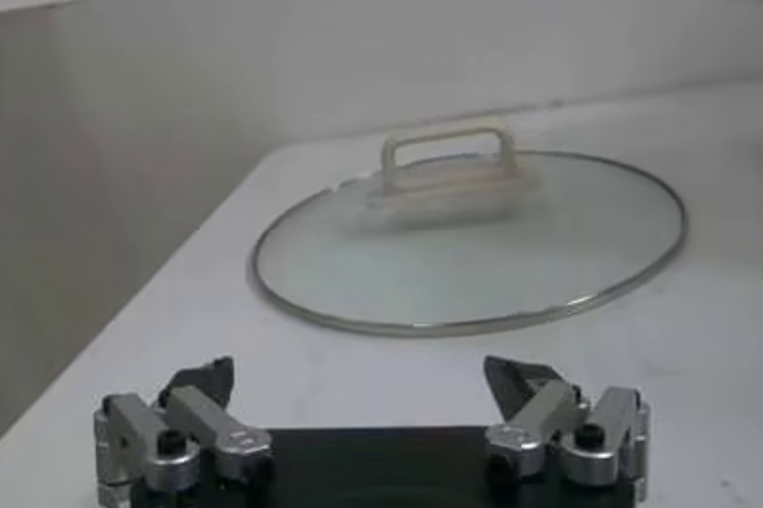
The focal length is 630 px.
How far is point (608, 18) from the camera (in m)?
0.650
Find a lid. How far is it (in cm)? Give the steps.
Pixel: (468, 242)
Edge pixels: (254, 255), (683, 206)
Span in the image = sqrt((683 - 254)^2 + (255 - 206)^2) = 432 px
Actual span ≈ 28.2 cm
Distance = focal length * actual span / span in the image = 630 * 28.2 / 432 = 41.1 cm
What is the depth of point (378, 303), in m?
0.357
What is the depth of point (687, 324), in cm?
28.5
